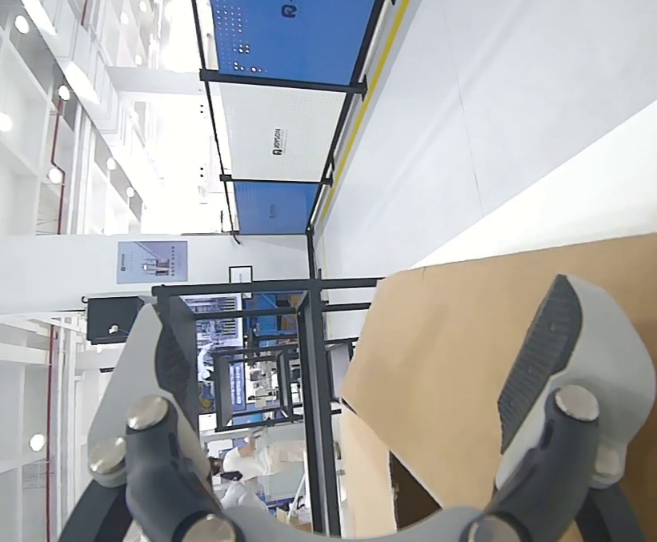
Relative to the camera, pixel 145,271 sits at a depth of 14 feet.
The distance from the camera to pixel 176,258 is 14 feet.
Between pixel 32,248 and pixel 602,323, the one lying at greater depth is pixel 32,248.
